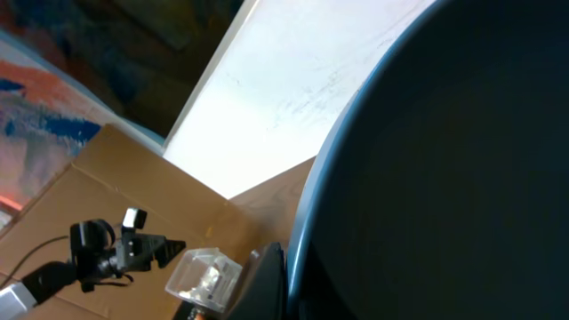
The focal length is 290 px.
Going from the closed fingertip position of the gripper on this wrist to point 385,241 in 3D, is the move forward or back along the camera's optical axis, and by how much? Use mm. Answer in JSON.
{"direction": "forward", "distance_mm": 29}

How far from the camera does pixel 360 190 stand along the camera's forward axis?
0.387ft

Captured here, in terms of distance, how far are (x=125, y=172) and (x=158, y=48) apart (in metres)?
0.53

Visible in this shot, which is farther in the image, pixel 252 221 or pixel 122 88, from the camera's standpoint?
pixel 122 88

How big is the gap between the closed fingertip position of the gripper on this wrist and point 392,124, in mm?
73

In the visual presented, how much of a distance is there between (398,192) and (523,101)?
0.08 metres

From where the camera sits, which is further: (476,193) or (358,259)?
(476,193)

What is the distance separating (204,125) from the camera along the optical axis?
0.94 metres

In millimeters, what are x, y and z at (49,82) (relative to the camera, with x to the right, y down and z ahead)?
(-936, -308, 1150)

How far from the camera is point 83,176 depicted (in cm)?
109.4

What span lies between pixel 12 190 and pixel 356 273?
4.281 feet

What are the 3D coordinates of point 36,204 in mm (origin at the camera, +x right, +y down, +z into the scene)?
(-859, 162, 998)

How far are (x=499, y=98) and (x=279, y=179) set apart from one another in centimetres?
82.3

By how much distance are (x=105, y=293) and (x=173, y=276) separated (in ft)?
1.10

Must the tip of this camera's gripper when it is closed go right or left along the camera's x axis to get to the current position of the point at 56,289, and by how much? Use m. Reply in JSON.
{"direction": "left", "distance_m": 0.416}

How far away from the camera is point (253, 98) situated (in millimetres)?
735

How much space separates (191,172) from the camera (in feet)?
4.26

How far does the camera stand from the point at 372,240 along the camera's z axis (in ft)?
0.40

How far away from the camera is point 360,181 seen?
117 millimetres

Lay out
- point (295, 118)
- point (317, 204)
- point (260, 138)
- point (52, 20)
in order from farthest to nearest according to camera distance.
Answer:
point (52, 20) > point (260, 138) > point (295, 118) > point (317, 204)

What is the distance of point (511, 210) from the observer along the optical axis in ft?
0.47

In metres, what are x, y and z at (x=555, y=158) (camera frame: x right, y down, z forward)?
(0.135, 0.000, 0.141)

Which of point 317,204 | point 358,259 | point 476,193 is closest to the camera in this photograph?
point 317,204

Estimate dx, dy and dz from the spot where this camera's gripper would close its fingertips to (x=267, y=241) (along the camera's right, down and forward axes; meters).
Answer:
(-0.037, 0.176, 0.640)

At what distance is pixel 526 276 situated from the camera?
14.2 centimetres

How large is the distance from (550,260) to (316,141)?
0.63 m

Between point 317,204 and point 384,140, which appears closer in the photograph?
point 317,204
